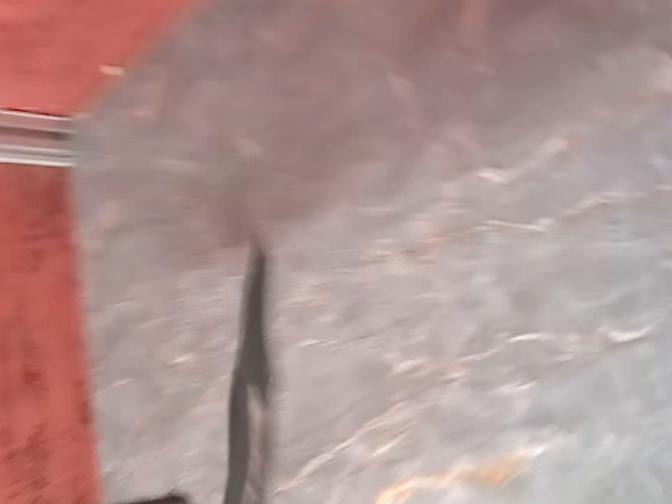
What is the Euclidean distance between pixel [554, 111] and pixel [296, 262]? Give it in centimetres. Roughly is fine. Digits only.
14
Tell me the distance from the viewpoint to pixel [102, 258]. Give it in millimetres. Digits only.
471
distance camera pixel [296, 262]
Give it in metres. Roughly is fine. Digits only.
0.31
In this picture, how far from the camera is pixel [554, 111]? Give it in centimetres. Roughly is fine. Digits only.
23
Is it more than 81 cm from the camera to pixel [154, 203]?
No
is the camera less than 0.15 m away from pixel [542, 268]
No
